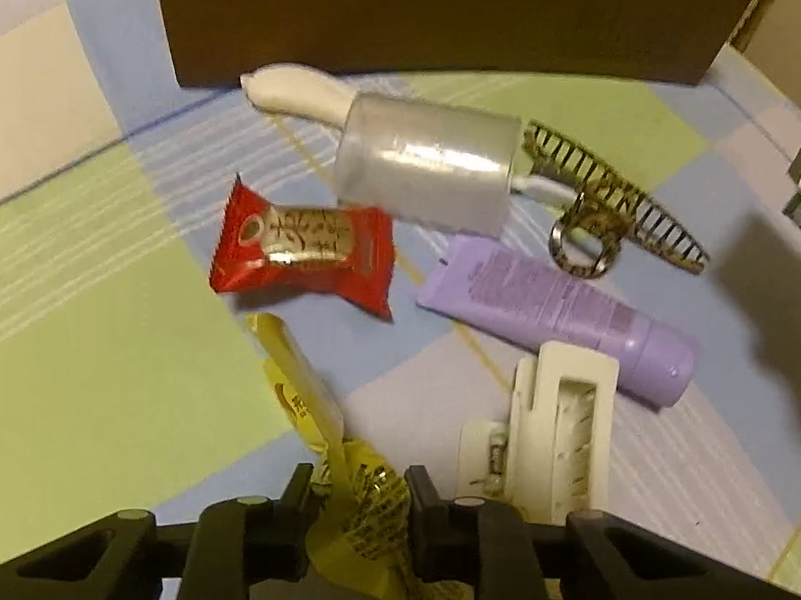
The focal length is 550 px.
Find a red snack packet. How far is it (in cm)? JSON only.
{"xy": [302, 246], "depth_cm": 19.4}
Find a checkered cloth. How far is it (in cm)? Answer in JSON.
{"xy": [13, 352], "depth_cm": 19.7}
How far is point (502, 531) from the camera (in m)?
0.089
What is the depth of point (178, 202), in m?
0.232
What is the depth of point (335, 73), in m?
0.269
